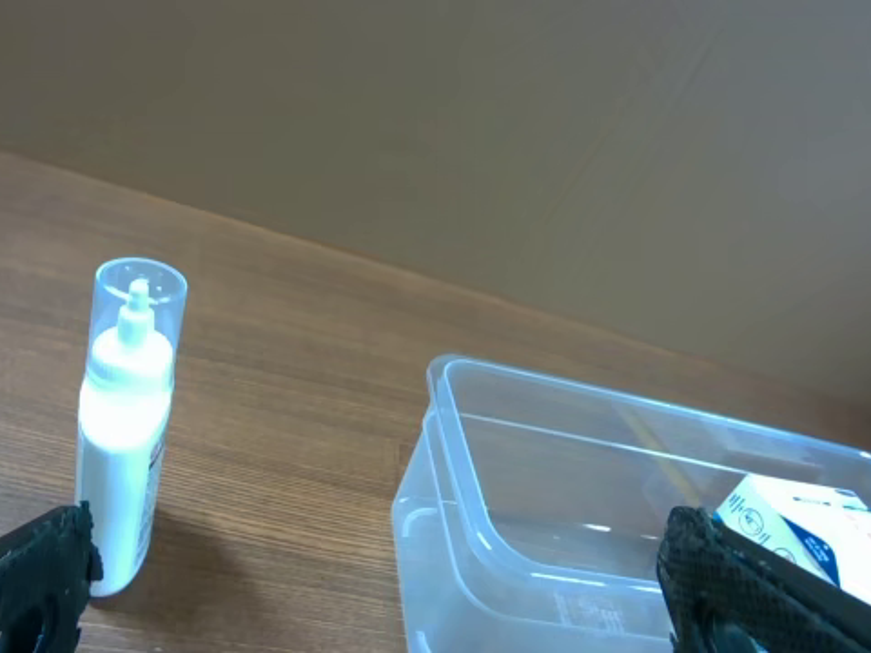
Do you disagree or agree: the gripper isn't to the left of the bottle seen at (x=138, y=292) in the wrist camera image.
agree
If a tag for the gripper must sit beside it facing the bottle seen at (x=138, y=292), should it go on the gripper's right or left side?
left
